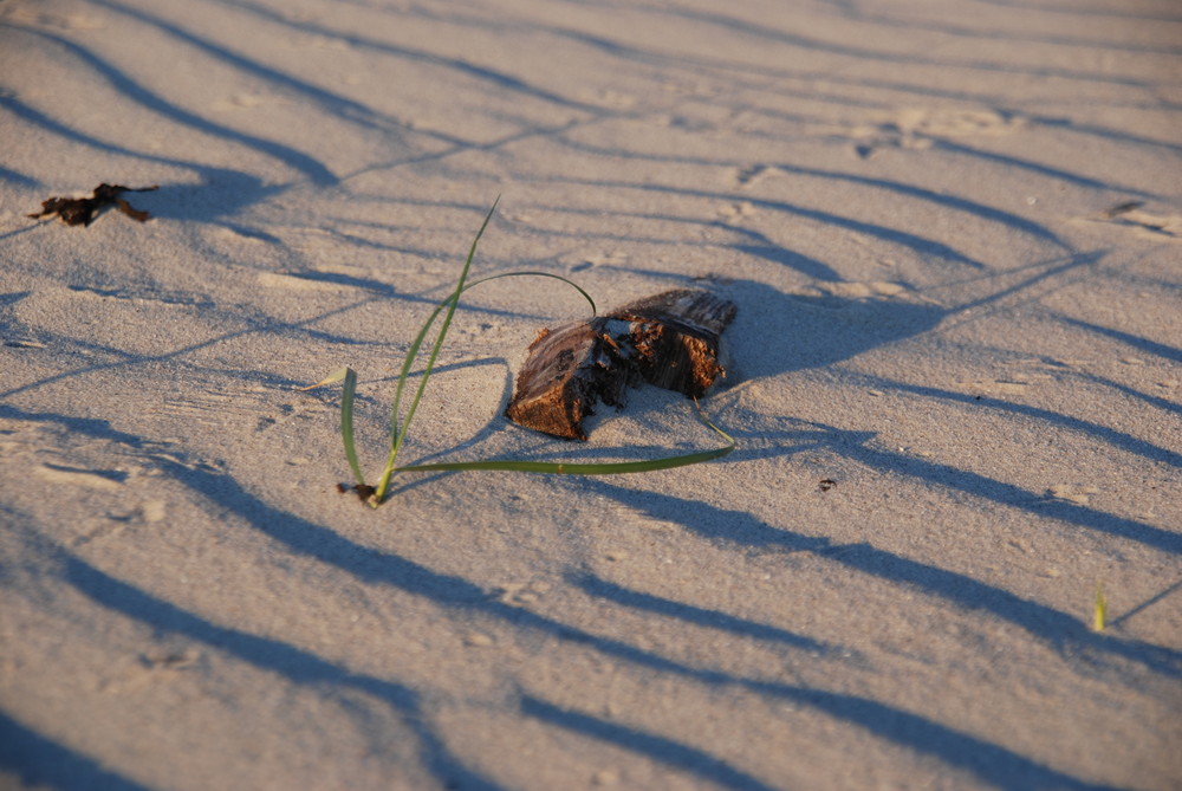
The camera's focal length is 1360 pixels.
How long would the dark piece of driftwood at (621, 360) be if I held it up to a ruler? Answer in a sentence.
Lengthwise, the dark piece of driftwood at (621, 360) comes in at around 123 mm.

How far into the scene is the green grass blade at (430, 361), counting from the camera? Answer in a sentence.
The distance from the camera to the green grass blade at (430, 361) comes out to 582 mm.

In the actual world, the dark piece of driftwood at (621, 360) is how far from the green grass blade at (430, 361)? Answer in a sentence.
The green grass blade at (430, 361) lies at a distance from the dark piece of driftwood at (621, 360) of about 109 mm.

